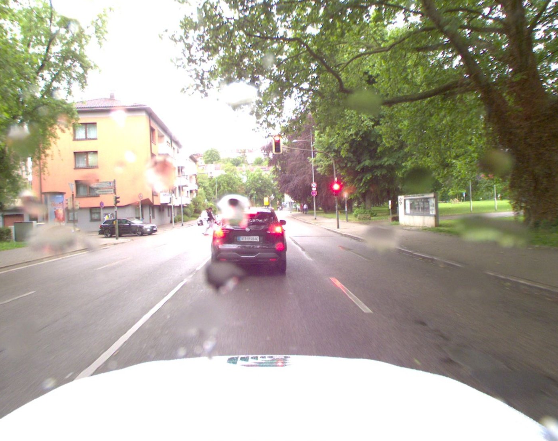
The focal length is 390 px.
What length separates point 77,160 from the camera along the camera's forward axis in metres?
37.0

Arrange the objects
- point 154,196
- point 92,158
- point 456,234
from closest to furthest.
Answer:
point 456,234 → point 92,158 → point 154,196

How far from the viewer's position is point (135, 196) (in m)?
37.1

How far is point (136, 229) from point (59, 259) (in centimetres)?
1344

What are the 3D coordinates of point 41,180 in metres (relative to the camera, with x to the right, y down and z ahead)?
(-23.19, -3.86, 36.11)

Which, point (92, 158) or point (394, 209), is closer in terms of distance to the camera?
point (92, 158)

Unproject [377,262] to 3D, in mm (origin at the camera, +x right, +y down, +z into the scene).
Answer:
(2703, 1152, 11106)

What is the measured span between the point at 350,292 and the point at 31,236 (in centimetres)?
2162

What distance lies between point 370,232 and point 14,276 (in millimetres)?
16458

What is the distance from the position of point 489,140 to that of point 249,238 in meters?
8.85

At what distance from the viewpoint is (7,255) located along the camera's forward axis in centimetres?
1468

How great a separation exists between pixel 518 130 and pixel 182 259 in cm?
1189

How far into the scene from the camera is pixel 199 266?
1040 cm

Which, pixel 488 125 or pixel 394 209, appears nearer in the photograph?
pixel 488 125

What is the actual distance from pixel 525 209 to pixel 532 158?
1801 millimetres

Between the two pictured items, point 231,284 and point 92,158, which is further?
point 92,158

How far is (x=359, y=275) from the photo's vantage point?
29.4 feet

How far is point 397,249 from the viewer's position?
14218 millimetres

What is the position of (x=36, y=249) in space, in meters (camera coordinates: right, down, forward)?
(-10.92, 1.29, 16.78)

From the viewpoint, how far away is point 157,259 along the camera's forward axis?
12.4 m

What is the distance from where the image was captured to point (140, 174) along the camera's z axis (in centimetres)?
3707

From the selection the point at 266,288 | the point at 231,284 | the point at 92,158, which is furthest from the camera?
the point at 92,158

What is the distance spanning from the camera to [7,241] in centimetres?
1998
